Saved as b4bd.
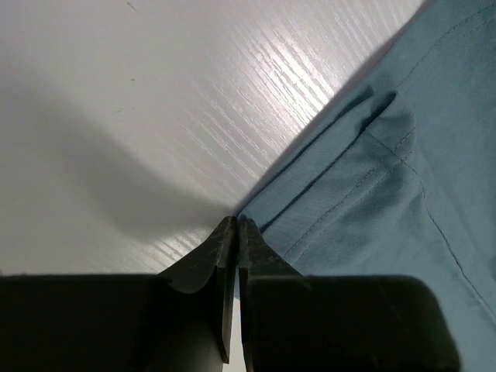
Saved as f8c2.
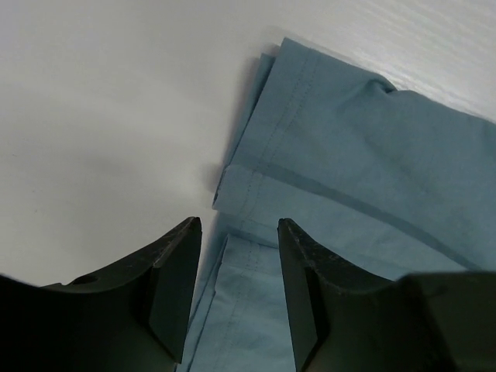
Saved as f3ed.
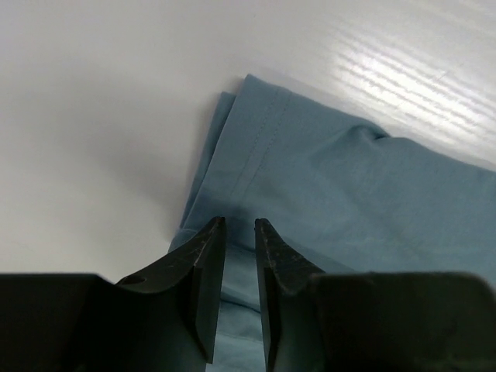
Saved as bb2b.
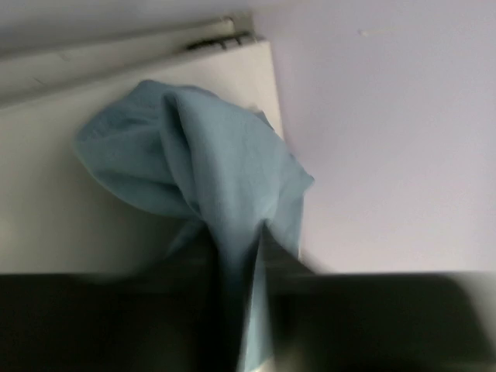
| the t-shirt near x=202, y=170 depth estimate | 12.8 centimeters |
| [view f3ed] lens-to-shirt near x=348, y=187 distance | 15.9 centimeters |
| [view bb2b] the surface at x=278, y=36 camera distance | 30.6 centimeters |
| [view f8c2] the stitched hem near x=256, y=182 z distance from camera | 18.9 centimeters |
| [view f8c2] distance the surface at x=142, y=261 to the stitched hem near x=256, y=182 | 10.8 centimeters |
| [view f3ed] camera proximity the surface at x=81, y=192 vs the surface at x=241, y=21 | the surface at x=241, y=21 |
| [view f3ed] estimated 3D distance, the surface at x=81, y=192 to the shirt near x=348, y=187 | 14.9 centimeters |
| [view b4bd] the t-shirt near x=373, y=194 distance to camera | 15.8 centimeters |
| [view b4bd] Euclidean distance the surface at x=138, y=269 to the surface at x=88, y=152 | 5.9 centimeters |
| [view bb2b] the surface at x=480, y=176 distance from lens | 28.5 centimeters |
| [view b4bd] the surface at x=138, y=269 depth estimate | 14.3 centimeters |
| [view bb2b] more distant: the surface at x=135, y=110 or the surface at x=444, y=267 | the surface at x=444, y=267 |
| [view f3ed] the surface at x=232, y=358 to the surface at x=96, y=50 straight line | 19.1 centimeters |
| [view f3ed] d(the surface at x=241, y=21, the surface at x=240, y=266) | 12.8 centimeters |
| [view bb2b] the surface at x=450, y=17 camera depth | 24.0 centimeters |
